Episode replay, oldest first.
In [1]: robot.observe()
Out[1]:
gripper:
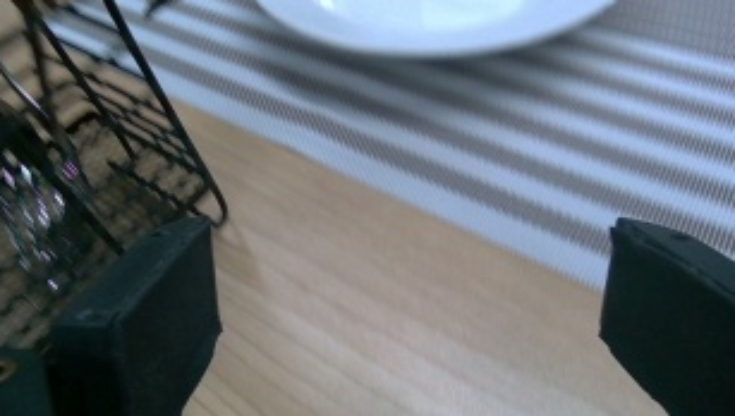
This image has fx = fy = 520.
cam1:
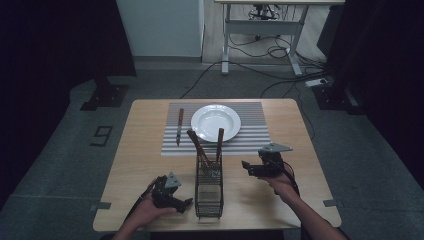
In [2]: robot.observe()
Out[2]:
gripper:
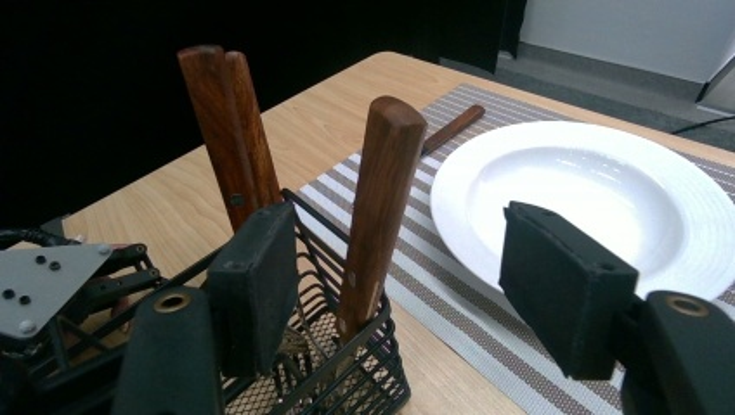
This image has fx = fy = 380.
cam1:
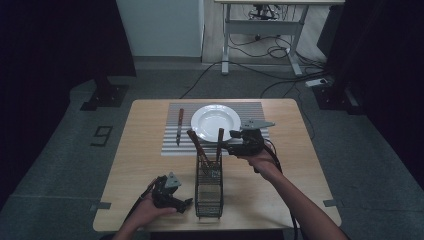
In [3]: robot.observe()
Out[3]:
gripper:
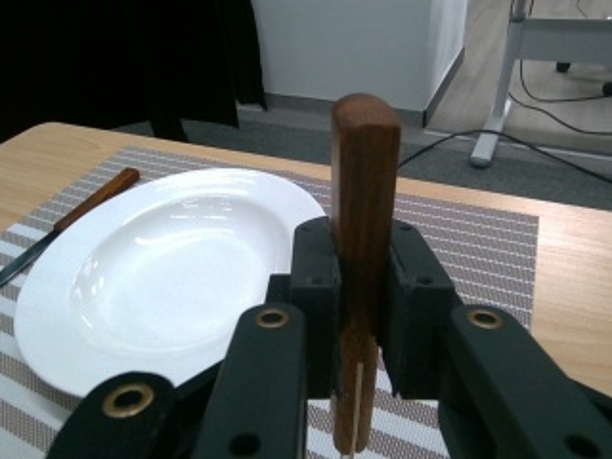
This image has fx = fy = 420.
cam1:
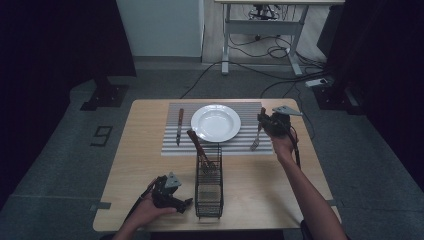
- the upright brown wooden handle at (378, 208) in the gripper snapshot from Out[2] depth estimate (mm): 103
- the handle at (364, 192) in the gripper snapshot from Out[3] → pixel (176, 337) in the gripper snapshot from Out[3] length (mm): 229
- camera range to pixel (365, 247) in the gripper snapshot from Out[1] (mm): 211
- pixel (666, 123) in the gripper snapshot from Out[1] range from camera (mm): 233
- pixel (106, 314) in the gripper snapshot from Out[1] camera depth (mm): 64
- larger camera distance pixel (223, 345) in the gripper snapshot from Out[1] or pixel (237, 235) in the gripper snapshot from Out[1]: pixel (237, 235) in the gripper snapshot from Out[1]
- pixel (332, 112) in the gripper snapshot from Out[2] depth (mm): 511
